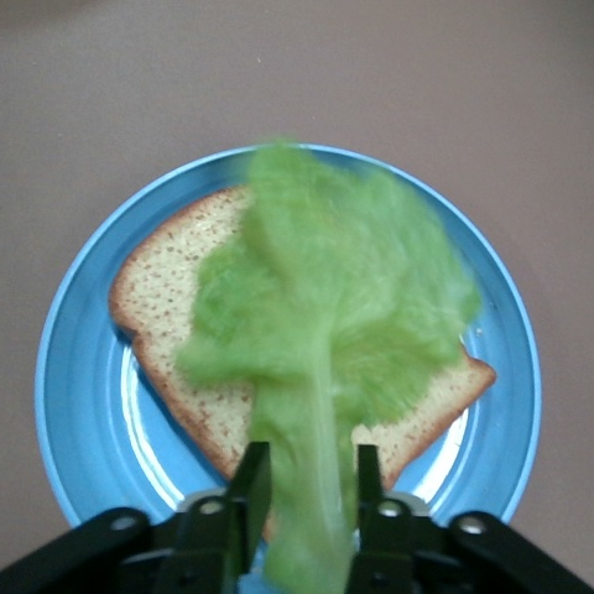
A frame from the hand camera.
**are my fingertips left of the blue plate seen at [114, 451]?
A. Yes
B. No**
B. No

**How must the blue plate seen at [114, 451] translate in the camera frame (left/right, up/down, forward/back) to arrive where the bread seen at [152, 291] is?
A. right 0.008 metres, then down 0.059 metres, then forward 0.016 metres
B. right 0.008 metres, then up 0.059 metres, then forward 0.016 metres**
B. right 0.008 metres, then up 0.059 metres, then forward 0.016 metres

